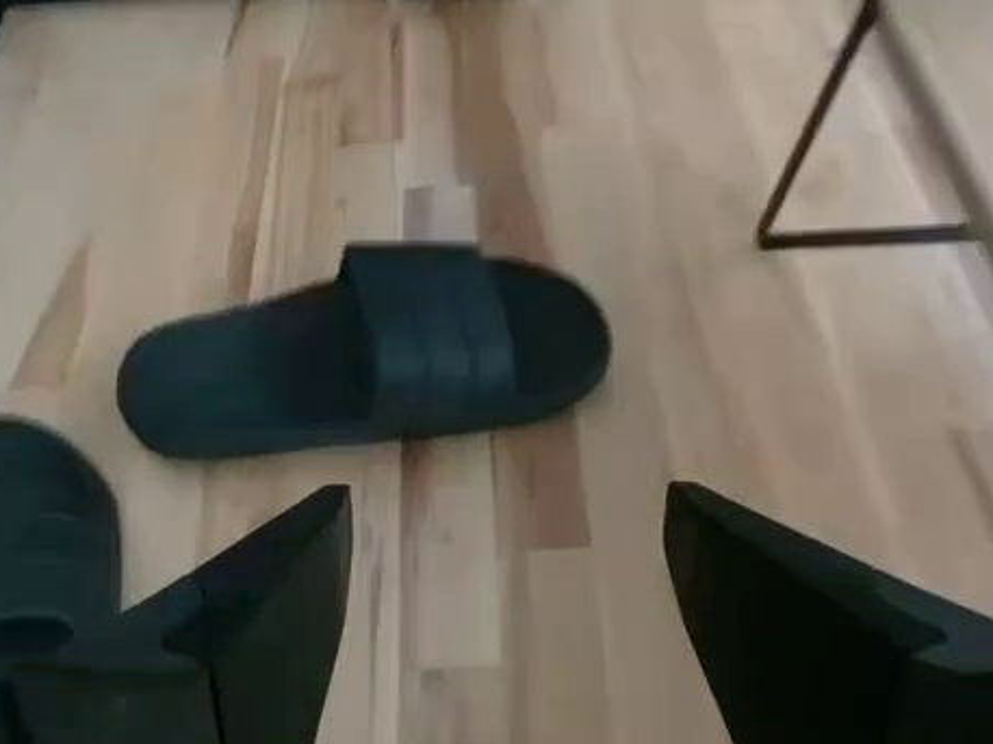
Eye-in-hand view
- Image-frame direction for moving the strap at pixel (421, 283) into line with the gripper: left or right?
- Right
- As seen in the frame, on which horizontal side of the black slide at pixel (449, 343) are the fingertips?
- Right
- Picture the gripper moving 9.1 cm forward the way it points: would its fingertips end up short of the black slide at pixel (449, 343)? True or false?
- True
